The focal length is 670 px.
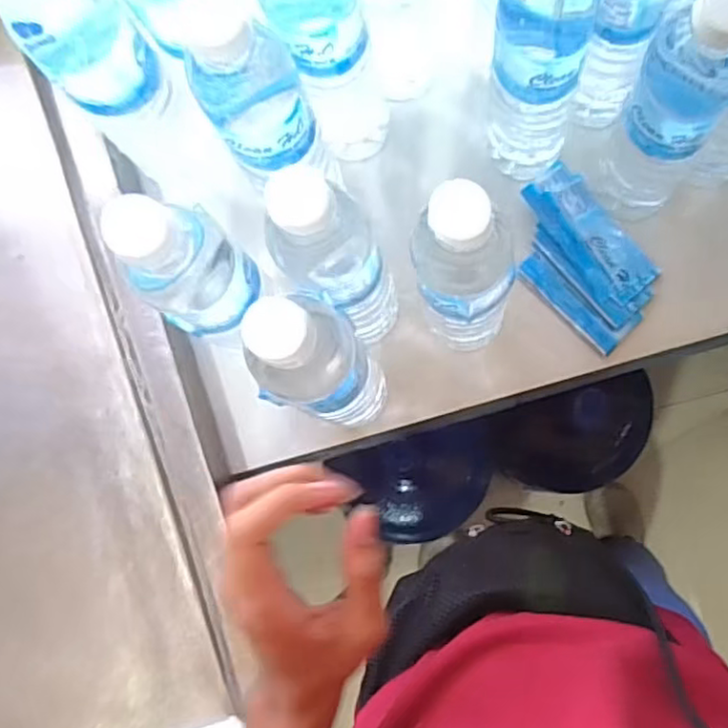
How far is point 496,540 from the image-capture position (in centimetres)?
45.7

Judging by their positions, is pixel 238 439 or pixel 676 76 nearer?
pixel 676 76

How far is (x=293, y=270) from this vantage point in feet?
1.328

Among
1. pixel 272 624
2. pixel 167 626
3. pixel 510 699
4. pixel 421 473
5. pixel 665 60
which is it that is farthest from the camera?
pixel 421 473

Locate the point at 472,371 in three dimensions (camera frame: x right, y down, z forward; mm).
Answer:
(92, 8, 536)

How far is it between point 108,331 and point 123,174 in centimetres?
11.5

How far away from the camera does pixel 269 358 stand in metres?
0.352

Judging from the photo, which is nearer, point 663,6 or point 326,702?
point 326,702

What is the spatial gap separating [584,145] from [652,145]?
0.355ft

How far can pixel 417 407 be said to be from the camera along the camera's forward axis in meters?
0.538

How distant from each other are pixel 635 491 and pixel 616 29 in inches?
38.68

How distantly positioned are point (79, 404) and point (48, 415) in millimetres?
22

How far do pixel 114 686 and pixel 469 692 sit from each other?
0.277m

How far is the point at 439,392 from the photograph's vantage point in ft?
1.763

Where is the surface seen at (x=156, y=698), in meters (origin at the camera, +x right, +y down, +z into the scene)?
(-0.144, 0.244, 0.495)

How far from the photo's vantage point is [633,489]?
48.19 inches

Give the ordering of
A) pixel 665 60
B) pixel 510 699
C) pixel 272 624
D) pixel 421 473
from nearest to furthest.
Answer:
pixel 272 624 < pixel 510 699 < pixel 665 60 < pixel 421 473

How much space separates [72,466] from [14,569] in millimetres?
83

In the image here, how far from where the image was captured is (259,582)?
0.979 ft

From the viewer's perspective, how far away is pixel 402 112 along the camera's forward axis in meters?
0.583

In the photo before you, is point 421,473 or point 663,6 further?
point 421,473

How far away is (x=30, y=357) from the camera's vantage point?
55.6 cm

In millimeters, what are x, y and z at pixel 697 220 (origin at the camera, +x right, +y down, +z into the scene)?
(282, -120, 538)
